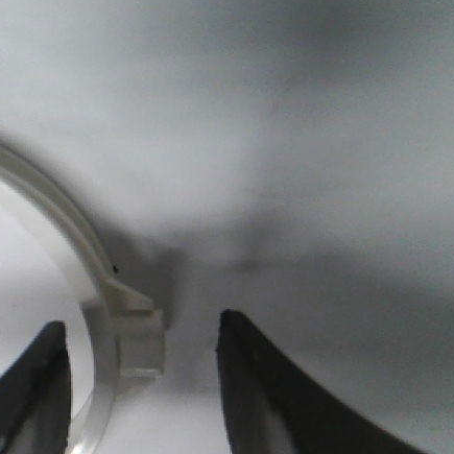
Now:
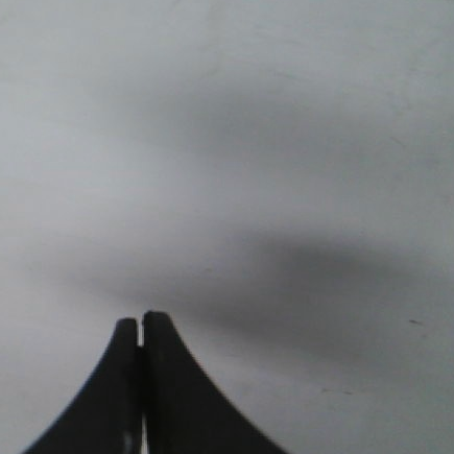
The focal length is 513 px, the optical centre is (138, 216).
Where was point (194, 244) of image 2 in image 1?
out of view
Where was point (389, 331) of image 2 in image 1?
out of view
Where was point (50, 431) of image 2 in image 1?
on the gripper
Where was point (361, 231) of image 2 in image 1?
out of view
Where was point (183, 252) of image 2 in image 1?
out of view
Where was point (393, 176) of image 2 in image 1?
out of view
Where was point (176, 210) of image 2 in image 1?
out of view
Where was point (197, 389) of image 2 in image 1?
on the gripper
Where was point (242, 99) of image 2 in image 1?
out of view
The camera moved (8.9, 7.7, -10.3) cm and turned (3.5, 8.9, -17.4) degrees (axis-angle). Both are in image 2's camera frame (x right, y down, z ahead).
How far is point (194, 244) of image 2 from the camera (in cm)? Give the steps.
Match in image 1: out of view, so can't triangulate
Depth by eye: about 25.4 cm
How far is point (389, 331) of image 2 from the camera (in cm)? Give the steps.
Match in image 1: out of view, so can't triangulate
Depth by eye: about 26.1 cm
